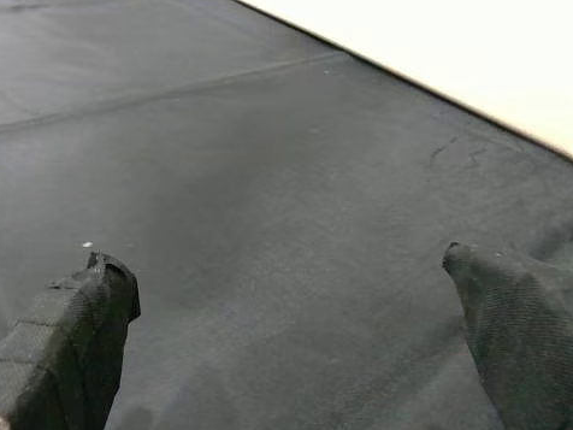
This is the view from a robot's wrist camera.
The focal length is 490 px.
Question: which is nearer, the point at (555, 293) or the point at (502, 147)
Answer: point at (555, 293)

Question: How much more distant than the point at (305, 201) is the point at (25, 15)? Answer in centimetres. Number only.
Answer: 16.6

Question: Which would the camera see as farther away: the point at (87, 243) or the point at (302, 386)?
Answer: point at (87, 243)

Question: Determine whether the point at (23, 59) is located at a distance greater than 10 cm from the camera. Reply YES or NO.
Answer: YES.

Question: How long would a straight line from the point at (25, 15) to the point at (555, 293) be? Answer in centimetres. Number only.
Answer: 43.3

